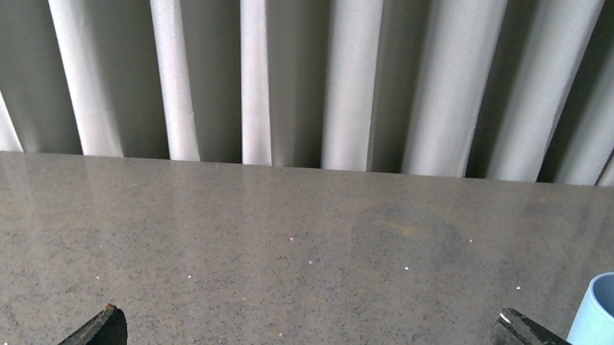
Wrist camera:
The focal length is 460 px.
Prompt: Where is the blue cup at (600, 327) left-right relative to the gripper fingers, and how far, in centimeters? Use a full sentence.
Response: Laterally, the blue cup at (600, 327) lies away from the gripper tips by 22.4 cm to the right.

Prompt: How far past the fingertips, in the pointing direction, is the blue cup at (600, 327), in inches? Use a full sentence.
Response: Looking down the gripper's axis, the fingertips are behind the blue cup at (600, 327) by 6.2 in.

